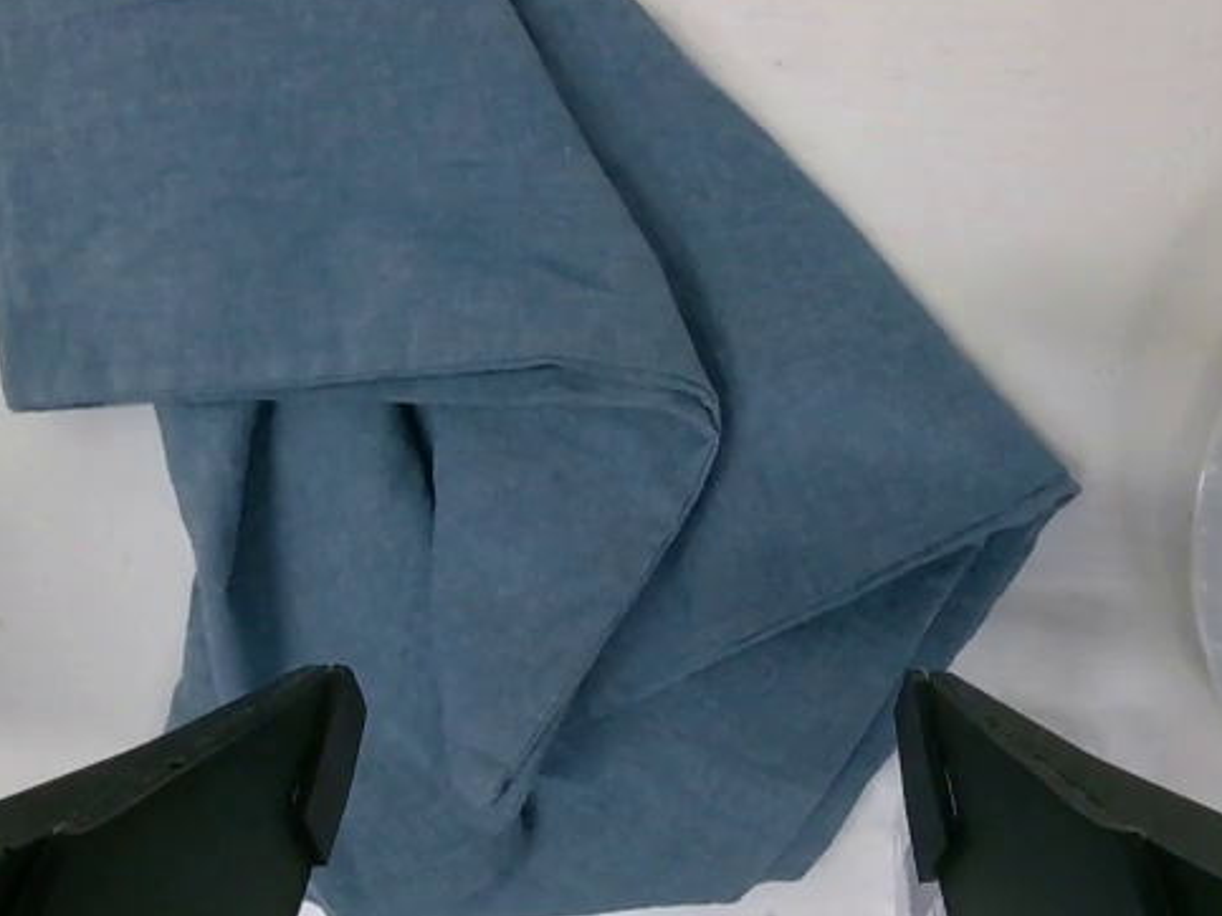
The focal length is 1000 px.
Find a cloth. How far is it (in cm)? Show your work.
Pixel: (565, 431)
Opposite edges: (196, 588), (740, 114)
Size in the image = √((740 − 196)² + (588 − 114)²) = 722 px
Actual size ≈ 20.4 cm
Distance = focal length × actual size / size in the image = 1000 × 20.4 / 722 = 28.3 cm
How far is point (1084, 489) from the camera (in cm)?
28.2
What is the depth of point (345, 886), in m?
0.31
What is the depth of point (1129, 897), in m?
0.08
